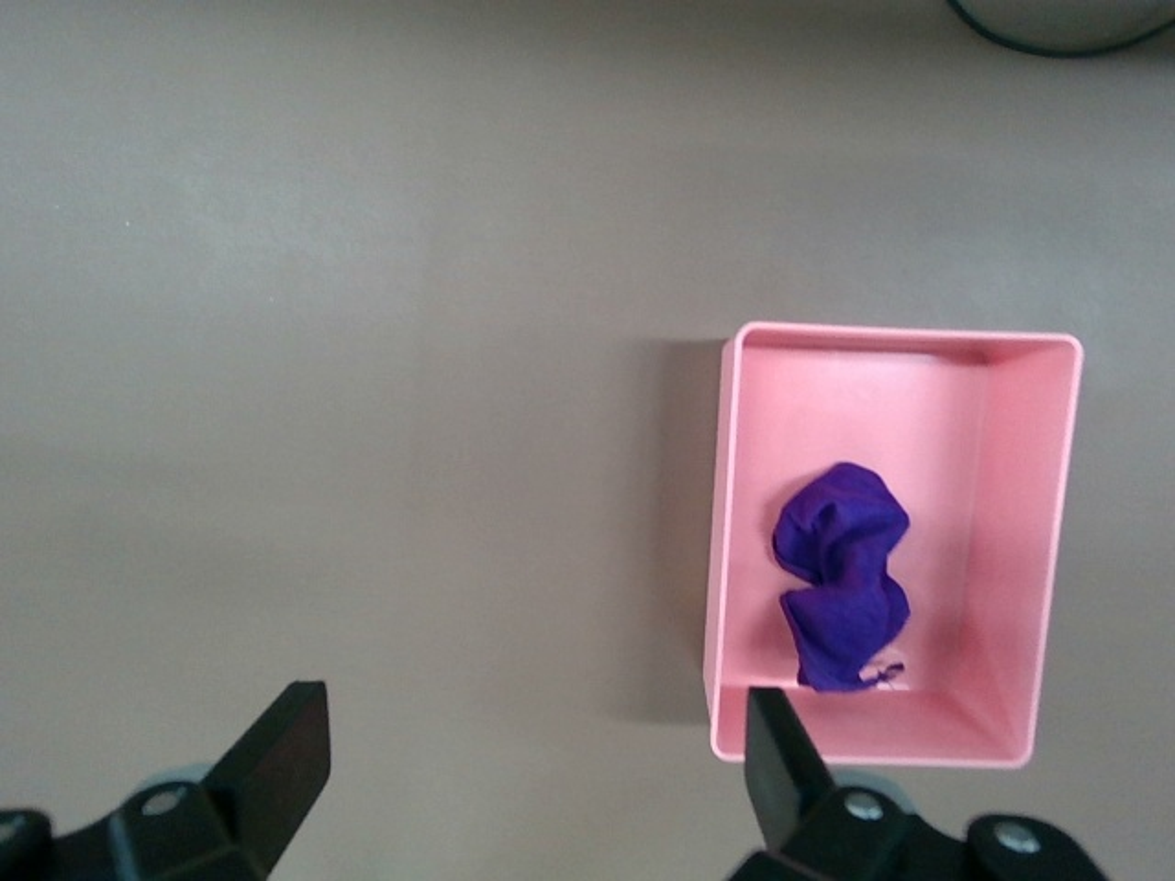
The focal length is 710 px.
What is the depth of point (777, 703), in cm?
13.8
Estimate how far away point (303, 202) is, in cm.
56.7
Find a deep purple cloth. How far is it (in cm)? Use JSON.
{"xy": [838, 531], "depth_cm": 55.9}
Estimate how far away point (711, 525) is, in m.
0.60
